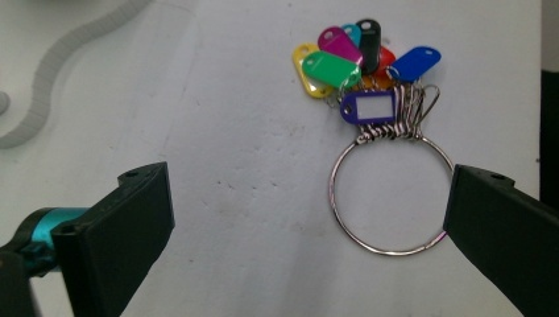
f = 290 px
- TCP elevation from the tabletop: 8.7cm
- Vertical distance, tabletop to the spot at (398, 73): 1.9cm
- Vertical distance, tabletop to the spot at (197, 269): 0.0cm
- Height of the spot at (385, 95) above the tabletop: 1.5cm
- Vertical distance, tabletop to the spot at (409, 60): 1.5cm
